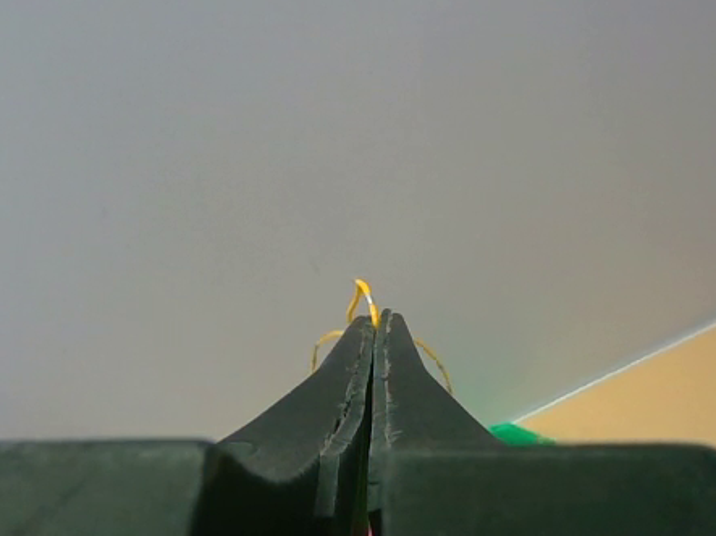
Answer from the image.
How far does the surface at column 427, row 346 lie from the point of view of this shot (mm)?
~769 mm.
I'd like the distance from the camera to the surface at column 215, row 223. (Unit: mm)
~680 mm.
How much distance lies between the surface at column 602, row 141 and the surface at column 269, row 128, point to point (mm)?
~345 mm.
